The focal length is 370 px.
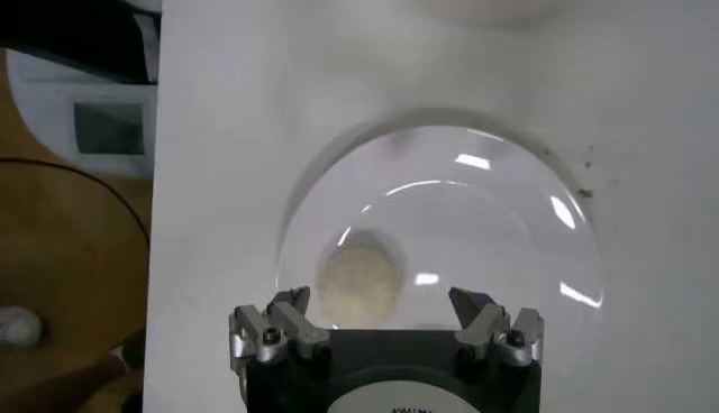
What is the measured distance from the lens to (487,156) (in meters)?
0.357

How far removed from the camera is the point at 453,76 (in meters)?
0.375

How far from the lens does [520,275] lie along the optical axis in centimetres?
37.2

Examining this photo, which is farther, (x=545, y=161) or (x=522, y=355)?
(x=545, y=161)

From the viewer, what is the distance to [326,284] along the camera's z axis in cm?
36.8

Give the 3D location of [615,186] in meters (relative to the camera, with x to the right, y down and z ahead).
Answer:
(0.258, -0.022, 0.374)

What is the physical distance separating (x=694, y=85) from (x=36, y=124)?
1.289 meters

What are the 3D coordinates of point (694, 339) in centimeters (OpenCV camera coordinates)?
(34.0, 13.5, 37.5)

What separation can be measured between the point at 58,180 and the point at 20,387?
0.662m

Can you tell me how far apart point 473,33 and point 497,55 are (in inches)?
1.31

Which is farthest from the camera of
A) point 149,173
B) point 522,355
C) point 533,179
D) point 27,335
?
point 27,335

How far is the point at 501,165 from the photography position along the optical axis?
1.175 feet

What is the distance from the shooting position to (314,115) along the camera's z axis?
37.7cm

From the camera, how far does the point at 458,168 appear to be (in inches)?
14.28

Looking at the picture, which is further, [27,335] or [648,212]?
[27,335]

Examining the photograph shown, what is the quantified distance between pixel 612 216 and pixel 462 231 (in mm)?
157

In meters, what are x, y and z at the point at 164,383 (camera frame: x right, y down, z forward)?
(-0.207, 0.182, 0.380)

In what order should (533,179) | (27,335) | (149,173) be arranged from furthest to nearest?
(27,335) > (149,173) > (533,179)

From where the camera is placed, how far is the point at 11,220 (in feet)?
3.747

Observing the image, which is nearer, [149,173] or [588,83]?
[588,83]

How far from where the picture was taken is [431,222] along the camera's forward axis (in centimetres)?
37.1

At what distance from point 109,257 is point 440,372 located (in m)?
1.302

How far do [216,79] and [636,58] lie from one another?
432 mm
